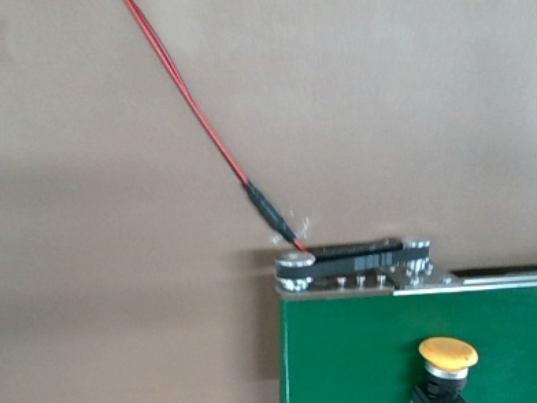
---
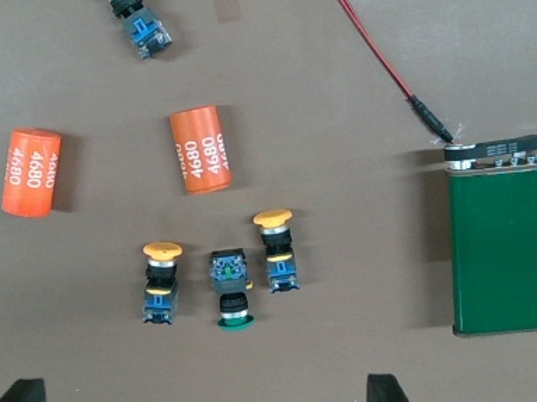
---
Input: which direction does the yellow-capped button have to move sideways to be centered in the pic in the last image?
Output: Right.
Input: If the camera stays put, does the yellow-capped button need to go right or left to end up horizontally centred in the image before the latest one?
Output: Left.
